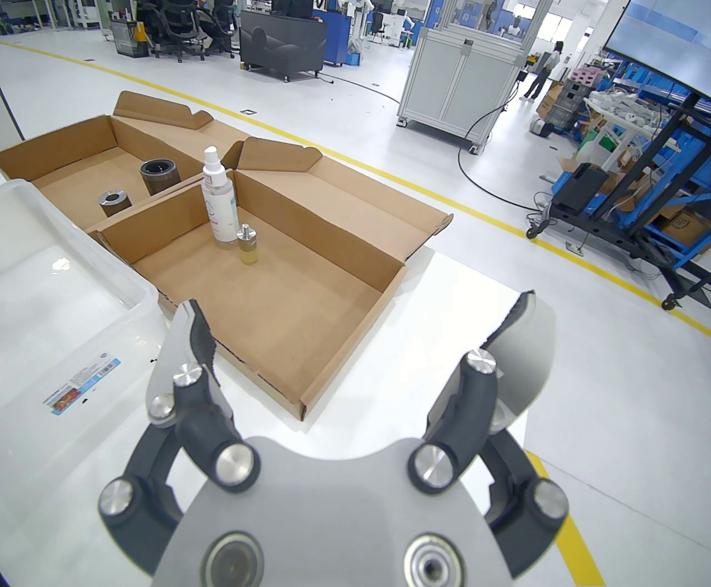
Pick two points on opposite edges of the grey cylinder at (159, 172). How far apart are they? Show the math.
Physical span ≈ 5.0 cm
Edge pixels: (144, 180), (175, 166)
Apparent span = sqrt((175 - 144)^2 + (180 - 166)^2) = 34 px
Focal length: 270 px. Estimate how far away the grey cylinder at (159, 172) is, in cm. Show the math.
Distance from the camera = focal length * physical span / apparent span = 270 * 5.0 / 34 = 39.7 cm
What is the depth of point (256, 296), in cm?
36.2
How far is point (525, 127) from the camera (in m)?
3.688
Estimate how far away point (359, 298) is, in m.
0.388
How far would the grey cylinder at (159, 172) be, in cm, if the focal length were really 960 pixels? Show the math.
Distance from the camera = focal length * physical span / apparent span = 960 * 5.0 / 34 = 141.2 cm
